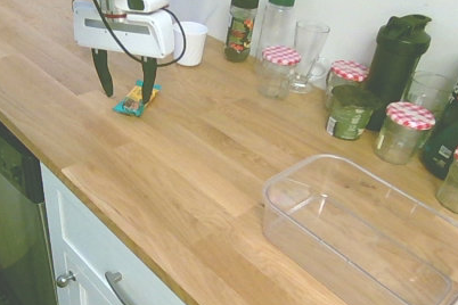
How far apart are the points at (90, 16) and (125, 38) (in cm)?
7.9
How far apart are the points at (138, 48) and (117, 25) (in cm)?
5.4
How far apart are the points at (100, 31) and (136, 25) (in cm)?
7.8
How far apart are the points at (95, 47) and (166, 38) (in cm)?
15.3
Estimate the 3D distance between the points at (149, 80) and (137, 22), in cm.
11.0
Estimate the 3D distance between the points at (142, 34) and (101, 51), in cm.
10.9
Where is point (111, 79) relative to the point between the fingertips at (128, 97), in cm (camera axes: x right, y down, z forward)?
-3.4, -3.6, 0.5
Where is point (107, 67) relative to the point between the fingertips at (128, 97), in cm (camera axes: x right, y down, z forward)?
-3.7, -5.5, -1.3
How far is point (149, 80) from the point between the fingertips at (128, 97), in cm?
7.0
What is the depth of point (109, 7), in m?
0.74
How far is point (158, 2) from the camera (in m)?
0.73
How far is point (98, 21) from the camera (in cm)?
79.9
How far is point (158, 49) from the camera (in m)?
0.76
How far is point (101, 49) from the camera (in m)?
0.83
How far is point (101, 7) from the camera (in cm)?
74.7
